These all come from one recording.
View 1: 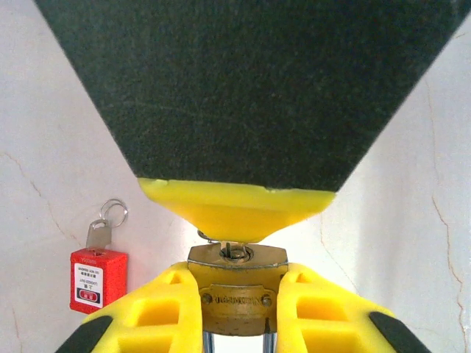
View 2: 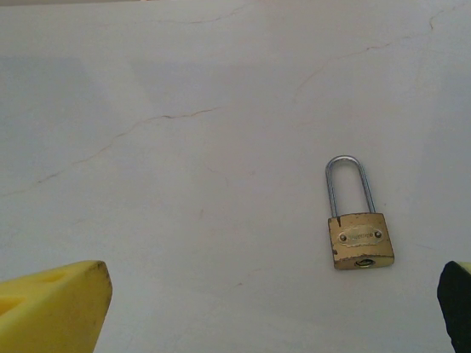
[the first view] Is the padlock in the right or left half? left
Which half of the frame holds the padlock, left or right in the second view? right
